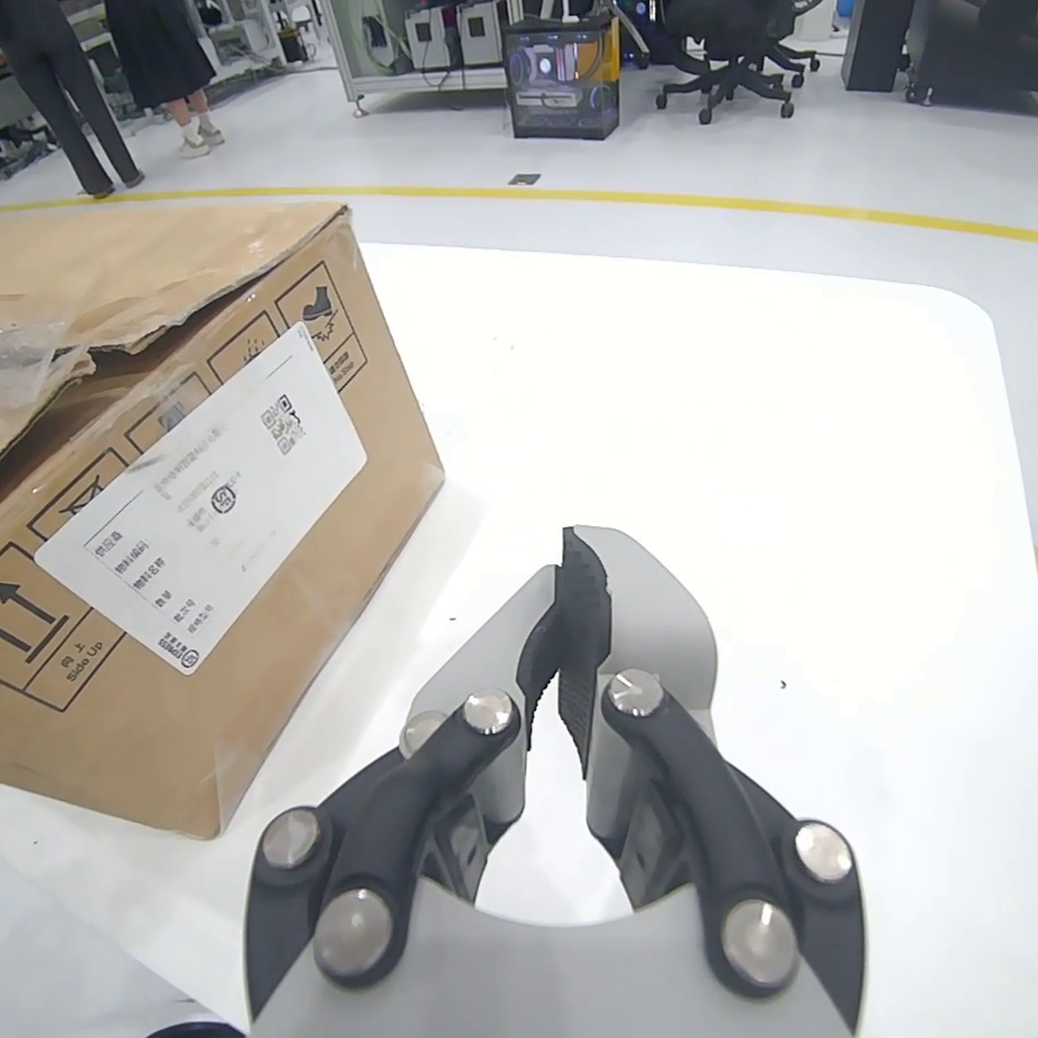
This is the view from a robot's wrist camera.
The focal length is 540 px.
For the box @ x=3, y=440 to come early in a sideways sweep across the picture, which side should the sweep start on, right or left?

Left

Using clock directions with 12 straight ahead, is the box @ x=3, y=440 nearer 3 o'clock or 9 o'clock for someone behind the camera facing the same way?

9 o'clock

